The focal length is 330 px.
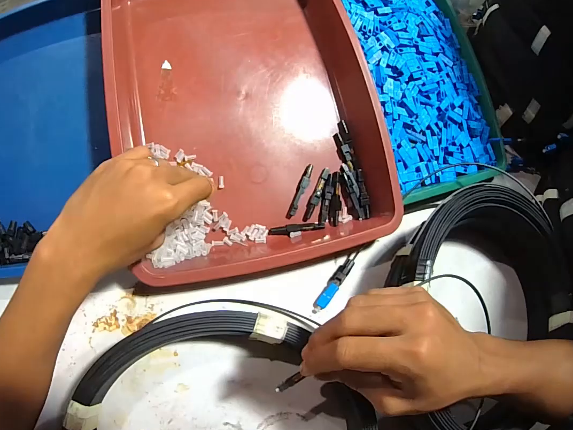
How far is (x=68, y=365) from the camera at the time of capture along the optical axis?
0.240 meters

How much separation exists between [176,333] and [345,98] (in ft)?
0.956

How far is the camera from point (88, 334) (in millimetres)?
258

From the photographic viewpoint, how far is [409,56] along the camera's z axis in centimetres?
38.1

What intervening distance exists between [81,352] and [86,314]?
1.54 inches

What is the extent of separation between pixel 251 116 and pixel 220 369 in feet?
0.833

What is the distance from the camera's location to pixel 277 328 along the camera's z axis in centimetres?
25.4

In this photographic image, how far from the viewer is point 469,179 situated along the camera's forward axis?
38.1cm

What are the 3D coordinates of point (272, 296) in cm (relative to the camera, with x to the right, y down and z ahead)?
(-1.1, 7.8, 31.2)

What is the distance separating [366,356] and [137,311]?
0.703ft

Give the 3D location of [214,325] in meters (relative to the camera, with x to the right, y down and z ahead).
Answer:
(-0.054, 0.089, 0.250)

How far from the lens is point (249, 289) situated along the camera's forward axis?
31.1 centimetres

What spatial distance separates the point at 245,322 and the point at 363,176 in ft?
0.647

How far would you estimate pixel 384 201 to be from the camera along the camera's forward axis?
13.21 inches

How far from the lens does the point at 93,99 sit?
0.948 feet

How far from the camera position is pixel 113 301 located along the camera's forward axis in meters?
0.276

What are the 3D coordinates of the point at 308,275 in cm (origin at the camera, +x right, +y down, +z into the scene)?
(2.4, 6.0, 32.7)

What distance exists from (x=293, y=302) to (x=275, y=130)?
177 mm
